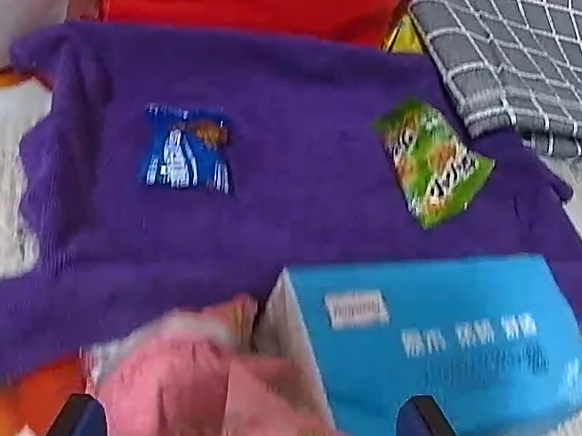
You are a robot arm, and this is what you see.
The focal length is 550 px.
Prompt: Measured horizontally, which side edge of the photo is a longer distance from the green packet seen at (431,162): right or left?
Response: left

Prompt: Would a small pan to the left move the green packet seen at (431,162) closer to the edge of the picture?
Response: yes

